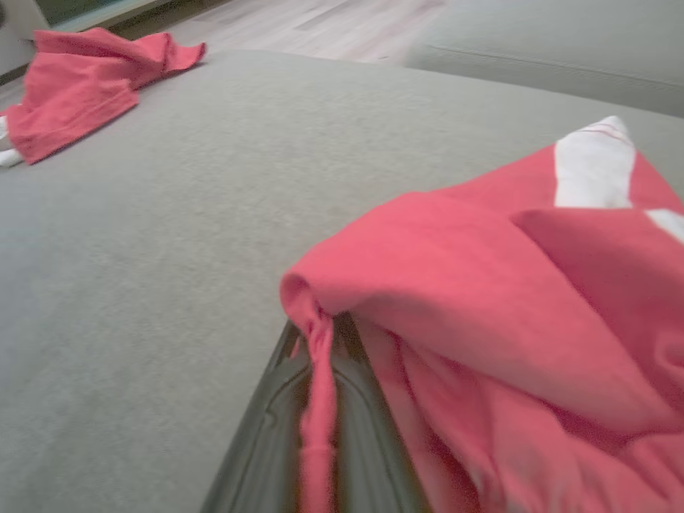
how far point (214, 184) from point (660, 164)
[A] 5.3 inches
[B] 10.9 inches

B

Tell me which of point (372, 38) and point (267, 431) is more distant from the lens.
[A] point (267, 431)
[B] point (372, 38)

B

Of point (176, 340) and point (660, 164), is the latter farther from the camera?
[A] Yes
[B] No

A

Give me the range from the camera to point (266, 107).
[A] 19.2 inches
[B] 29.6 inches
[C] 8.0 inches
[D] 12.4 inches

D

How much distance separates the camera from point (296, 239)?
[A] 15.2 inches
[B] 10.8 inches
[C] 7.7 inches

C

In three-dimensional space, how far apart are point (266, 107) and point (296, 239)?
[A] 12.9 inches
[B] 6.9 inches

B

depth from camera for point (214, 184)
[A] 14.6 inches
[B] 22.6 inches
[C] 6.1 inches
[D] 9.5 inches

D

